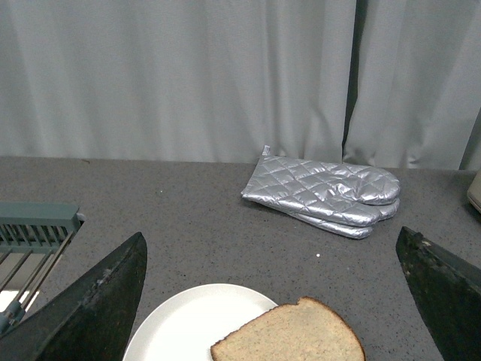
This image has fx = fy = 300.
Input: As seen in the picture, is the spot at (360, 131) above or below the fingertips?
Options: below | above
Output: above
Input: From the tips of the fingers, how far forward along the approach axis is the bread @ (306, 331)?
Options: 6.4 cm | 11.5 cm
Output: 11.5 cm
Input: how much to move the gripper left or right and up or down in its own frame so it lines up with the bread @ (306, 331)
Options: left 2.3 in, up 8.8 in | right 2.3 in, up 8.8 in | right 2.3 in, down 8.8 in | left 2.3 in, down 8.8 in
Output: right 2.3 in, down 8.8 in
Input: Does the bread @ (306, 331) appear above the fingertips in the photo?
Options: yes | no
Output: no
